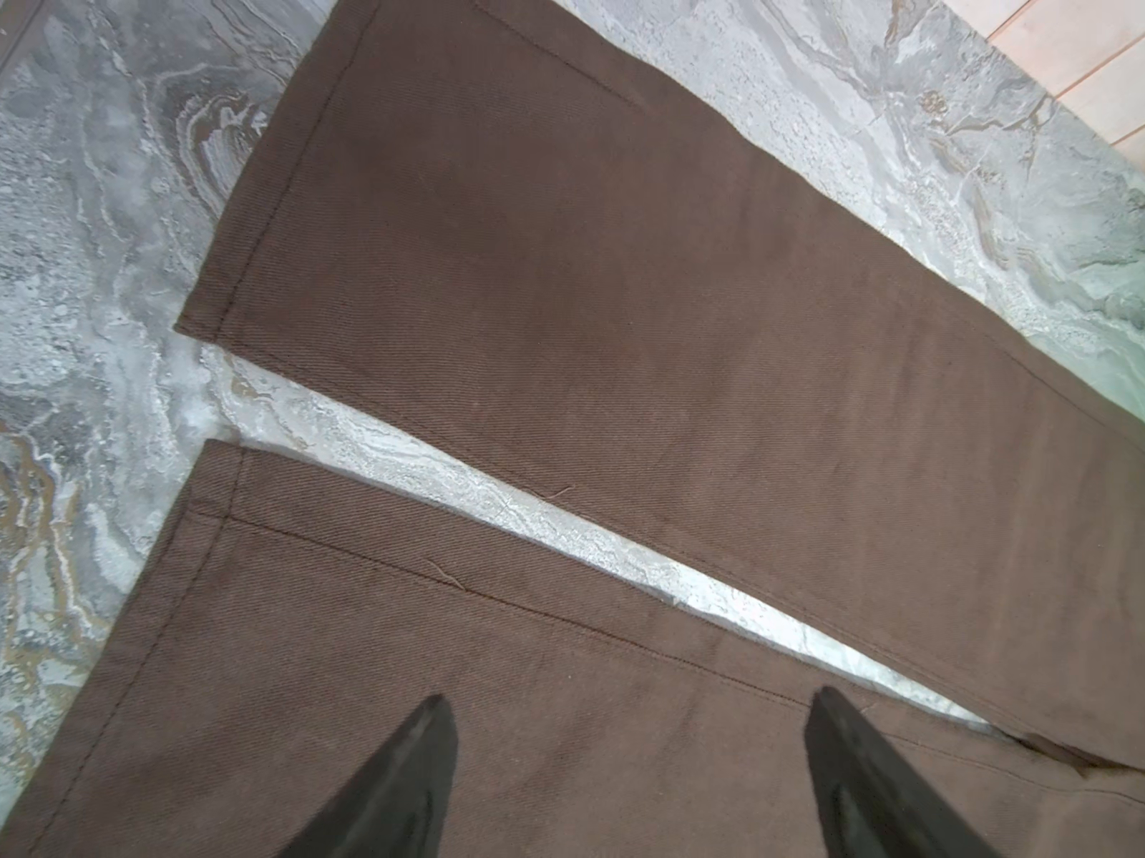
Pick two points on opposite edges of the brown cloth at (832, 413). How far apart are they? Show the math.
True span ≈ 22.1 cm
Endpoints: (746, 591), (908, 257)
Span in the image = √((908 − 746)² + (591 − 257)²) = 371 px
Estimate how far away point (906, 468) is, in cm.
29.4
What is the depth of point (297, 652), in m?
0.198
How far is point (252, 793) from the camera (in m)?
0.191
